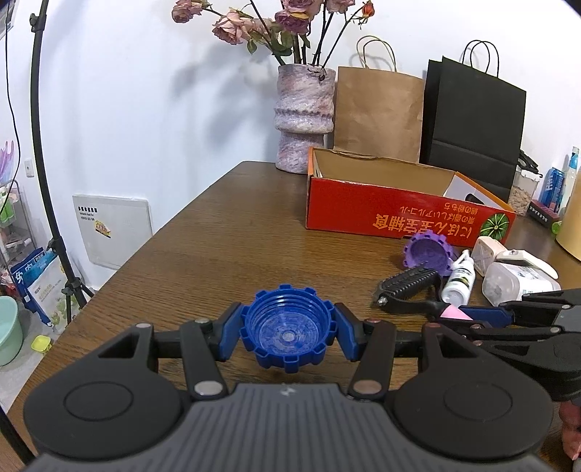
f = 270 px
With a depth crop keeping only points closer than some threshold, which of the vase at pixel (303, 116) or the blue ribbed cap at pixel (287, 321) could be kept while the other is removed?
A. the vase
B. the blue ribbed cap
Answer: B
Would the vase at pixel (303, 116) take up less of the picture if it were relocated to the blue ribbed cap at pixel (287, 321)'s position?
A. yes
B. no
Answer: B
